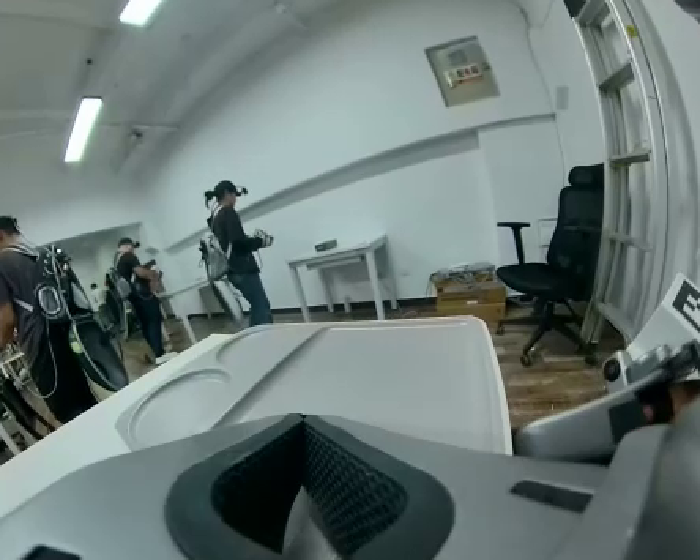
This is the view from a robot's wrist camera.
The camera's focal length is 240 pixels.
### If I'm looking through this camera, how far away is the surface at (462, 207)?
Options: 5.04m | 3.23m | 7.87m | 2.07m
2.07m

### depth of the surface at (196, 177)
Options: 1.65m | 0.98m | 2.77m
2.77m

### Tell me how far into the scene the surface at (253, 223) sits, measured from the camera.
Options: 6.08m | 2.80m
2.80m

